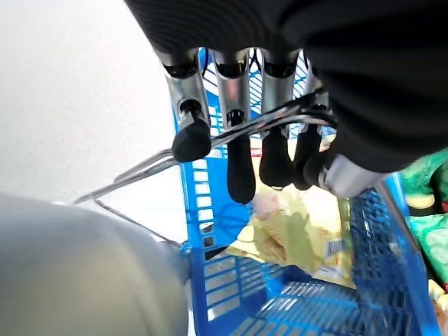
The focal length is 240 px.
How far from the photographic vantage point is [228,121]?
14.5 centimetres

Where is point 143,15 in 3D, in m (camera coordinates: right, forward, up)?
(-0.023, 0.073, 0.043)

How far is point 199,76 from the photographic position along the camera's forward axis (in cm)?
11.8

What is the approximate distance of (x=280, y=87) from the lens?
0.395ft

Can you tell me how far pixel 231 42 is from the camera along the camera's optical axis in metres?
0.08

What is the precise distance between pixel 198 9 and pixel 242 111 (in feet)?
0.25

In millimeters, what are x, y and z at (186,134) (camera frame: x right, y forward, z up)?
(-16, 108, 15)

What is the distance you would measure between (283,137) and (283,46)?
0.06 m

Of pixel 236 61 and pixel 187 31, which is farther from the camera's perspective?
pixel 236 61

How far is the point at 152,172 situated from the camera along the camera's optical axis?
158 millimetres

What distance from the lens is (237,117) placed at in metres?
0.14

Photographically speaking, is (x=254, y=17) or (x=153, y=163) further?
(x=153, y=163)

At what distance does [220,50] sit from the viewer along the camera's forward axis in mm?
83

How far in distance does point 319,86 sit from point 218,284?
1.019ft

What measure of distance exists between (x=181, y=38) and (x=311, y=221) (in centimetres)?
32.1

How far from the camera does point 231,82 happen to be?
4.90 inches

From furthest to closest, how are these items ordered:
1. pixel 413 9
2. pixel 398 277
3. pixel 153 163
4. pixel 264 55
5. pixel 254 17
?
pixel 398 277, pixel 153 163, pixel 264 55, pixel 254 17, pixel 413 9
